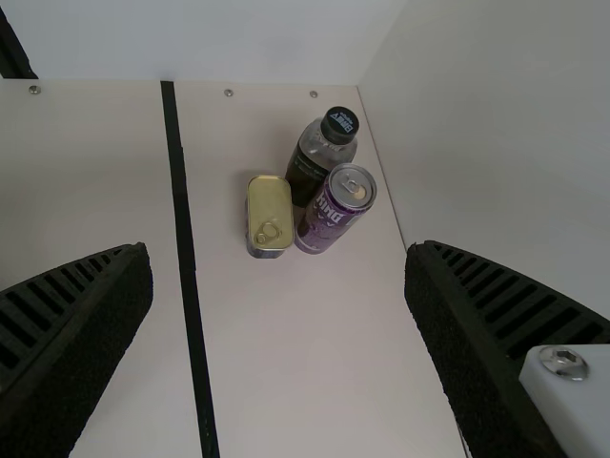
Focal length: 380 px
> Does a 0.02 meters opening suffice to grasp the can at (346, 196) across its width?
No.
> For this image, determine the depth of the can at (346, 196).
39 centimeters.
